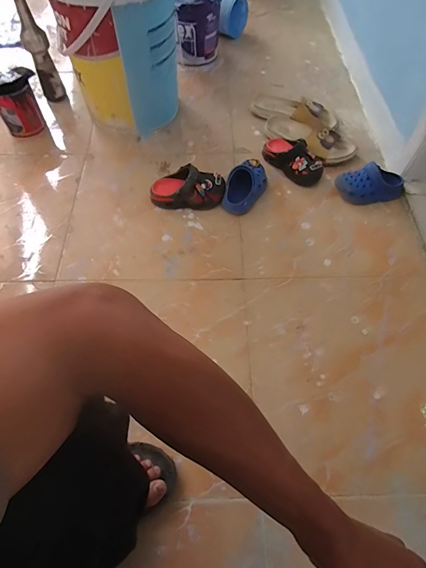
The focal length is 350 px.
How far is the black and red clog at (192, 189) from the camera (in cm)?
84.5
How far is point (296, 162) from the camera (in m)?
0.867
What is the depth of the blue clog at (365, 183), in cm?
85.7
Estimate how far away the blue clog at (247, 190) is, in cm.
85.5
